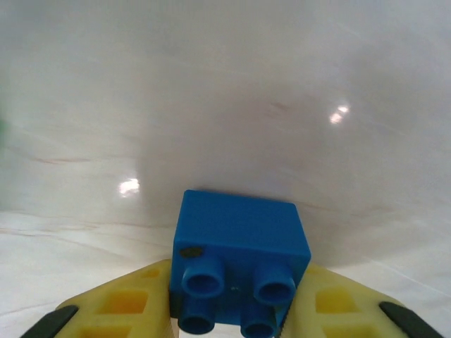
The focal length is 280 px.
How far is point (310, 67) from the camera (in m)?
0.060
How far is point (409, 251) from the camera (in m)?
0.088
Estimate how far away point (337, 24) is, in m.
0.056
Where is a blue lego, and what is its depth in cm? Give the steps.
Location: (242, 255)
Opposite edges: (172, 260), (303, 273)
Span in pixels = sqrt((303 - 172)**2 + (273 - 260)**2) = 132 px
Physical span ~ 3.2 cm
Distance from the camera = focal length * physical span / span in pixels = 280 * 3.2 / 132 = 6.8 cm
